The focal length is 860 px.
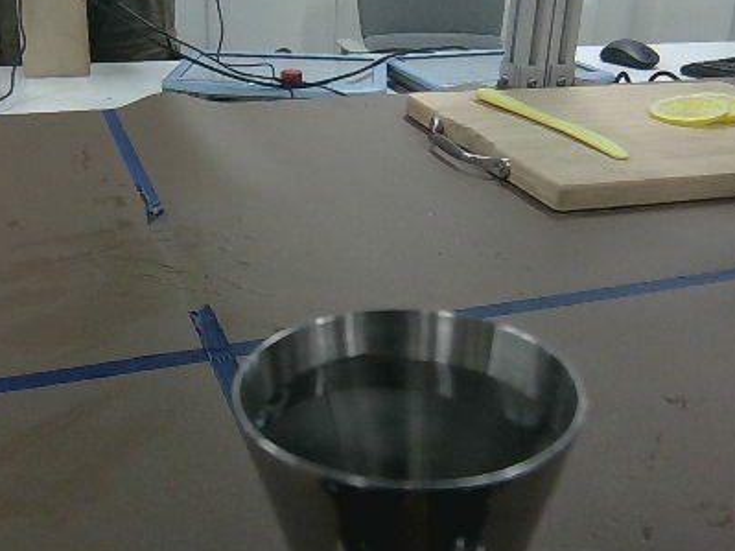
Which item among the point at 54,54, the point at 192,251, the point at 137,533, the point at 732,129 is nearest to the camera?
the point at 137,533

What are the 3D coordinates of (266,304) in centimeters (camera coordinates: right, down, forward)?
(-4.7, 1.4, 39.6)

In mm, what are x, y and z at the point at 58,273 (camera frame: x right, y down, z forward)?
(-151, -1, 413)

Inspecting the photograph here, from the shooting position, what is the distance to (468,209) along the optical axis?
52.2 cm

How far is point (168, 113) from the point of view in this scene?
0.676m

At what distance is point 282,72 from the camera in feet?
3.567

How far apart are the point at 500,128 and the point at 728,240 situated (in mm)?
189

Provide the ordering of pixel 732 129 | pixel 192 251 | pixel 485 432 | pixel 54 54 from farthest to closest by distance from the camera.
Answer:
pixel 54 54
pixel 732 129
pixel 192 251
pixel 485 432

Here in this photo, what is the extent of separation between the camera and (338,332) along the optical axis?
0.631ft

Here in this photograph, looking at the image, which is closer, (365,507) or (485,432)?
(365,507)

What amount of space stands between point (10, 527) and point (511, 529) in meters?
0.171

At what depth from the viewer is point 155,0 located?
158.9 centimetres

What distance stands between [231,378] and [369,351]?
0.156m

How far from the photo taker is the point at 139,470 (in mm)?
285

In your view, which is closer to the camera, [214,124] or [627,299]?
[627,299]

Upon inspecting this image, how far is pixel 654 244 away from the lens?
48.5 centimetres

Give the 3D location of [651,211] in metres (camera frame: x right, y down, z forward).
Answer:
(0.175, -0.040, 0.534)

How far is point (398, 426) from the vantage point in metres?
0.190

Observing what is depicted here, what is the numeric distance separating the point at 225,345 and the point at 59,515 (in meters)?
0.111

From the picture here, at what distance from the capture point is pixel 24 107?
1065 mm

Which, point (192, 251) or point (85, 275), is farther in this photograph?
point (192, 251)

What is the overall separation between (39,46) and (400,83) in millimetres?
525

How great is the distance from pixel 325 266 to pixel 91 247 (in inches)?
4.86
